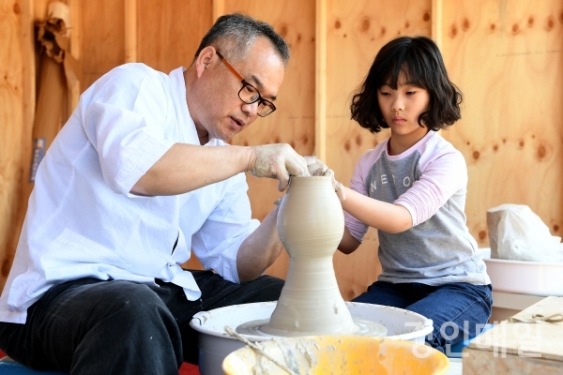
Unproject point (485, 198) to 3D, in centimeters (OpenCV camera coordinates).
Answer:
(116, 6, 367)

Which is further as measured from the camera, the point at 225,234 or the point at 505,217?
the point at 505,217

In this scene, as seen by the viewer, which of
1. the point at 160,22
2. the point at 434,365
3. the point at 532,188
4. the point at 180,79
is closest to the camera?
the point at 434,365

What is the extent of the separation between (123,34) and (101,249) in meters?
3.07

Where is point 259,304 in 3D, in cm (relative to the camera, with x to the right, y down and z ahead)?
(-7, 35, 191)

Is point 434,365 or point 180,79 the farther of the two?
point 180,79

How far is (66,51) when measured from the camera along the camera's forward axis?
437 cm

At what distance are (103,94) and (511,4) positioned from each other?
8.49 ft

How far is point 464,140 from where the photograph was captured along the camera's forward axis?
12.2ft

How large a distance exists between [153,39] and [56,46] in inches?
25.4

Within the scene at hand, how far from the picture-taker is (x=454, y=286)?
2238 millimetres

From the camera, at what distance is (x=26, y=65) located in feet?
13.9

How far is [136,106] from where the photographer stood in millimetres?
1854

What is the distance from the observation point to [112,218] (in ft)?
6.15

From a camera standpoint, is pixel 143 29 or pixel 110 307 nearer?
pixel 110 307

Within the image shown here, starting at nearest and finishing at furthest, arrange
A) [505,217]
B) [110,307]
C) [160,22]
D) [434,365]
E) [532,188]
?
1. [434,365]
2. [110,307]
3. [505,217]
4. [532,188]
5. [160,22]

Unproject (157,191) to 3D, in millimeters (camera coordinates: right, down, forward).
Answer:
(-329, 11, 1713)

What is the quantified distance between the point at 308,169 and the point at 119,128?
523 millimetres

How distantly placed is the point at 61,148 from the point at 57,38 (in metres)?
2.67

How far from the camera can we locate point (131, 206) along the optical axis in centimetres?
192

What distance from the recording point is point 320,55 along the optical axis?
13.1ft

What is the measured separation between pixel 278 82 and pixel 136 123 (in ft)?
2.08

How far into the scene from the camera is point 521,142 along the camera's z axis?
3578 mm
